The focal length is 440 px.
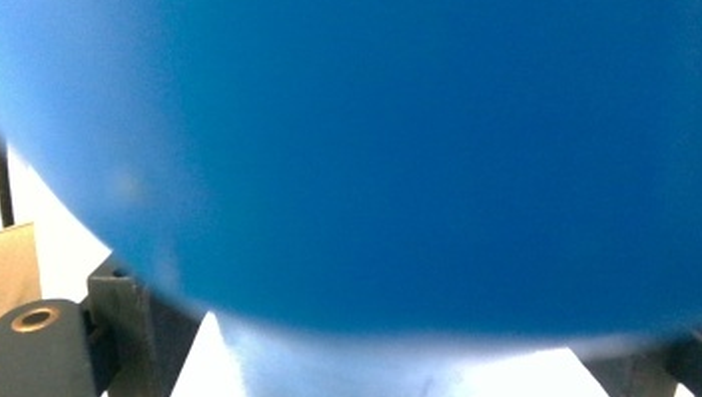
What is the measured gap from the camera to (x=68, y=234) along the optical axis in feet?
0.641

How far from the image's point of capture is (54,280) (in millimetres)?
179

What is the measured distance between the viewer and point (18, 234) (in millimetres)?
363

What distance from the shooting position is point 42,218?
20.1cm

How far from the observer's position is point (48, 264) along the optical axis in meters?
0.184

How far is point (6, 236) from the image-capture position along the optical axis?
0.360 m
